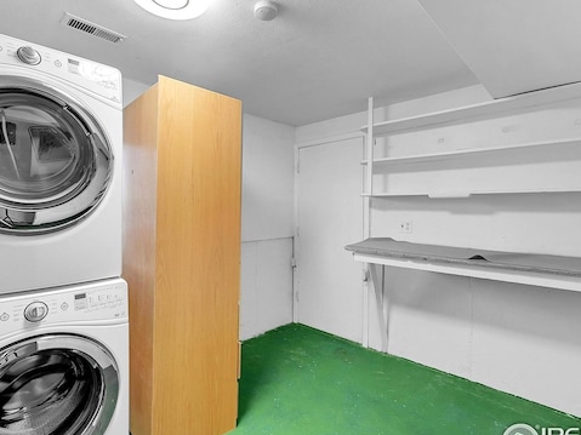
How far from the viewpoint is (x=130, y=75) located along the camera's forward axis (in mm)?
2145

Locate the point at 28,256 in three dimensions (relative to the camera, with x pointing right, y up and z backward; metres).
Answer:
(-0.89, -0.13, -0.98)

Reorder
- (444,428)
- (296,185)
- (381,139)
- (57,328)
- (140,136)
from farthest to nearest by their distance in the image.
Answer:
(296,185)
(381,139)
(444,428)
(140,136)
(57,328)

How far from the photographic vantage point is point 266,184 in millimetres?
3239

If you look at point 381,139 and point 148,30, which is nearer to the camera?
point 148,30

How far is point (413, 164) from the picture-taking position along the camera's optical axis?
8.99 ft

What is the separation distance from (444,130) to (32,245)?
2.75 metres

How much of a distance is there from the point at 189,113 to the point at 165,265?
0.77 m

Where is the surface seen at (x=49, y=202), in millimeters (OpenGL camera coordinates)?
(-847, 50, -1025)

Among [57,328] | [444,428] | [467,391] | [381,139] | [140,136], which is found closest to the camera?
[57,328]

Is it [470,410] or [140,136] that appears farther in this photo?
[470,410]

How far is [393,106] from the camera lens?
283 cm

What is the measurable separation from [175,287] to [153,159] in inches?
24.9

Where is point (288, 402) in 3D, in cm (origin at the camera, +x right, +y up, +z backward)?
(-3, -123, -206)

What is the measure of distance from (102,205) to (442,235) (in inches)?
95.2

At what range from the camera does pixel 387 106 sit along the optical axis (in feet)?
9.32

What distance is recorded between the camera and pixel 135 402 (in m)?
1.57

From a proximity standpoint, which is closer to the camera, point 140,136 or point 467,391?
point 140,136

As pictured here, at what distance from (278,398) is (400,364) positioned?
1.15 meters

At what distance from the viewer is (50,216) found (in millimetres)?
1015

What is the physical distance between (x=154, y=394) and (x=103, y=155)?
3.65 feet

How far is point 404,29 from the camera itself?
5.60ft

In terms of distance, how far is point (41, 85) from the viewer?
3.32 feet
